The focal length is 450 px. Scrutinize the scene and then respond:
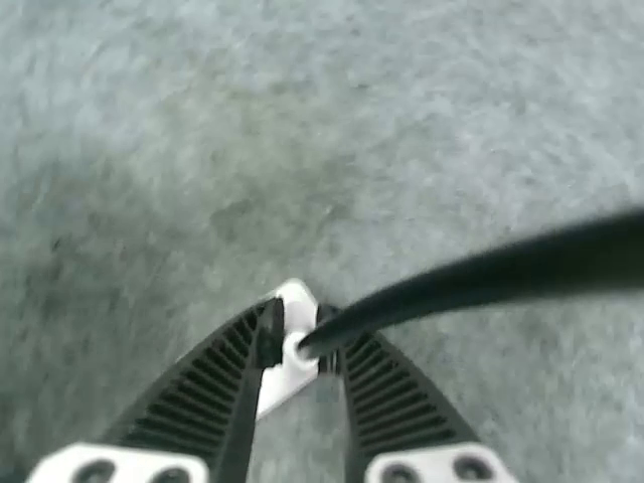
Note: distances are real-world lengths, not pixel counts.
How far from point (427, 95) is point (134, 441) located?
16.0cm

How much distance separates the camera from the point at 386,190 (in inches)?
6.90

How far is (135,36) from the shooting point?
0.564ft

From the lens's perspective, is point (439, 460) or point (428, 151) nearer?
point (439, 460)

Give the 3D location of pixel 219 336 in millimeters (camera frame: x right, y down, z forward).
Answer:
(-26, 22, 106)

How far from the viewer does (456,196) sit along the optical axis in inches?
7.05

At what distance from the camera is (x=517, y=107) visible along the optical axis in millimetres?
191

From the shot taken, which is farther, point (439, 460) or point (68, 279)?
point (68, 279)

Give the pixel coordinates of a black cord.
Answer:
(484, 277)

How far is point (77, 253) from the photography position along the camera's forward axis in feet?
0.506

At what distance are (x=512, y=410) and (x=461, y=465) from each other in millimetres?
105

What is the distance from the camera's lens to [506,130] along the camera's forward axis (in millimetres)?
188

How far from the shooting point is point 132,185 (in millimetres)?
161

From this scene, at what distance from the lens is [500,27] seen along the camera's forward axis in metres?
0.196

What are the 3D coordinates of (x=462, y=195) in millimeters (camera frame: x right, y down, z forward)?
(51, -18, 180)

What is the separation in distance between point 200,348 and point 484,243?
0.119 m

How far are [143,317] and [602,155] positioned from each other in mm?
192

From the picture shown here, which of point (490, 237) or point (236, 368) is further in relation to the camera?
point (490, 237)
